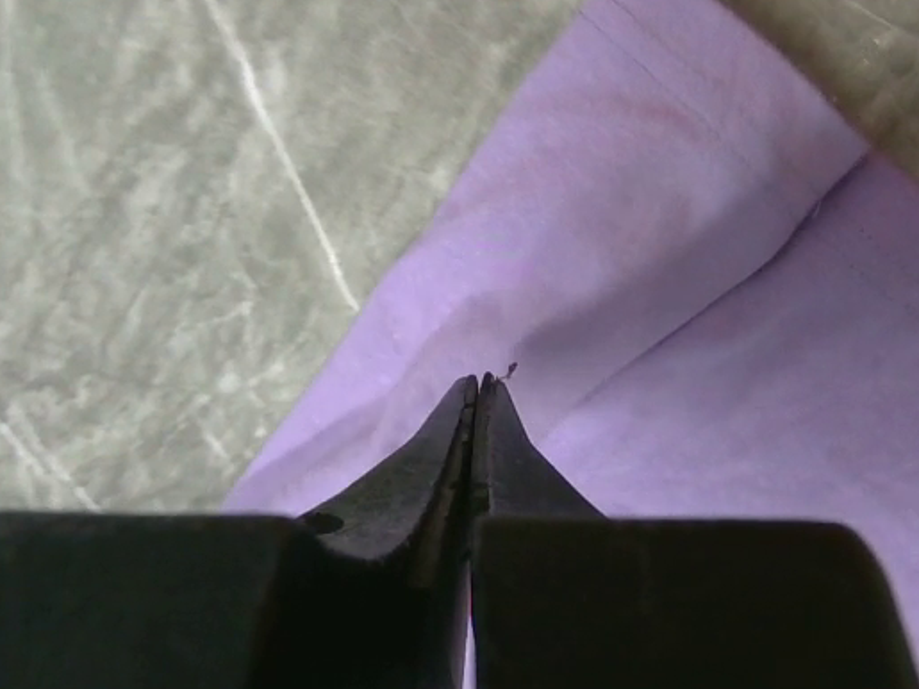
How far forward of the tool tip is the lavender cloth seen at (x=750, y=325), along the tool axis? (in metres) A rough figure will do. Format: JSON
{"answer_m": 0.02}
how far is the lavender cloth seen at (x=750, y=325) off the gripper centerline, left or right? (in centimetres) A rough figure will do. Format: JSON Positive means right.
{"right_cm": 6}
